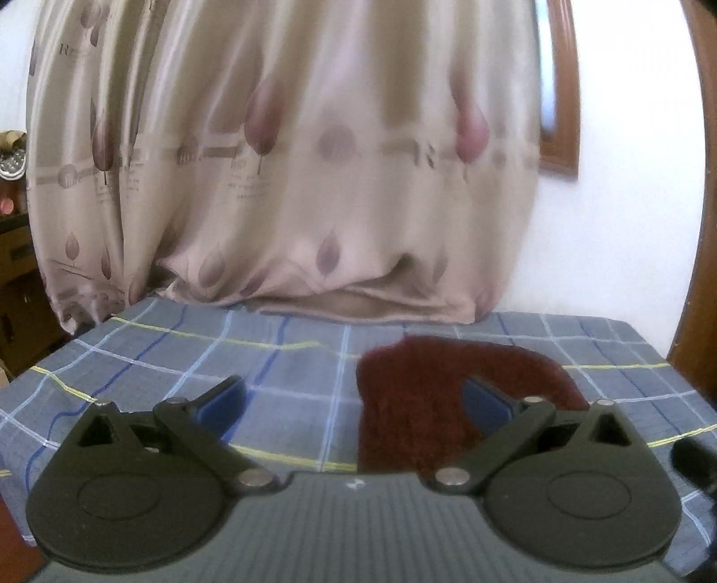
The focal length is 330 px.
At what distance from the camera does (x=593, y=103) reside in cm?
52.0

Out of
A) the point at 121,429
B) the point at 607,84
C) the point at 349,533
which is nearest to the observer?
the point at 349,533

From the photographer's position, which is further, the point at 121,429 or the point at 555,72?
the point at 555,72

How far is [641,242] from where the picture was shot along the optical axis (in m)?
0.598

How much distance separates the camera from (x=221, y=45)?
1.838 ft

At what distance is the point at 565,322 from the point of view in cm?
65.0

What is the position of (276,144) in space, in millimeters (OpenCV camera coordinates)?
(-153, -286, 567)

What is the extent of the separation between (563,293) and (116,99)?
1.231 m

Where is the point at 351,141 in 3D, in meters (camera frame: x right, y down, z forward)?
(-0.014, -0.320, 0.637)

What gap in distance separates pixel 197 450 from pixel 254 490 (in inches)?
0.82

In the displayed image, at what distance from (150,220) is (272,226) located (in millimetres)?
283

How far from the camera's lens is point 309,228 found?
0.697m

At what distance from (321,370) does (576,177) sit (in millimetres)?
661

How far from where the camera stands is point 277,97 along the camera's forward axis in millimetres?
510

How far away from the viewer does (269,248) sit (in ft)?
2.240

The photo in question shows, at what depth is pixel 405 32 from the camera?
510 millimetres

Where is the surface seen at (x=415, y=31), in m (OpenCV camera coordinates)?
(0.111, -0.519, 0.493)

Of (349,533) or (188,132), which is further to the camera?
(188,132)

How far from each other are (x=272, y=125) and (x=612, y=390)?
73.7cm

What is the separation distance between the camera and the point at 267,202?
627mm

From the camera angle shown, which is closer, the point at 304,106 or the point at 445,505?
the point at 445,505

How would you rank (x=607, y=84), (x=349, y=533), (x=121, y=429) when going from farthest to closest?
(x=607, y=84), (x=121, y=429), (x=349, y=533)

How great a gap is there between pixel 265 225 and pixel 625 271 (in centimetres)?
85.3
